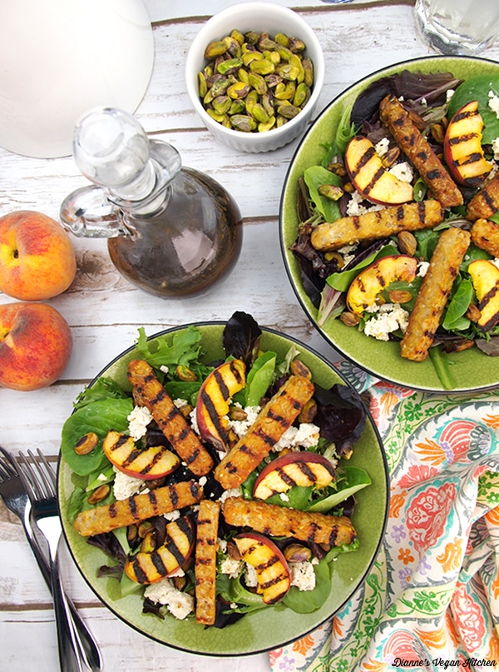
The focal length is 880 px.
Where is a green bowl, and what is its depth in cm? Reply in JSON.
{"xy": [273, 617], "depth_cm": 65.6}
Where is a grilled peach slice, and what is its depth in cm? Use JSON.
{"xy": [219, 401], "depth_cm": 65.1}
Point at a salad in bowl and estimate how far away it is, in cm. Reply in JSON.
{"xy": [221, 486], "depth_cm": 66.4}
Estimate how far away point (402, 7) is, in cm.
76.5
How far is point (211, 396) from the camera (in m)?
0.647
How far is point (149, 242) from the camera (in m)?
0.631
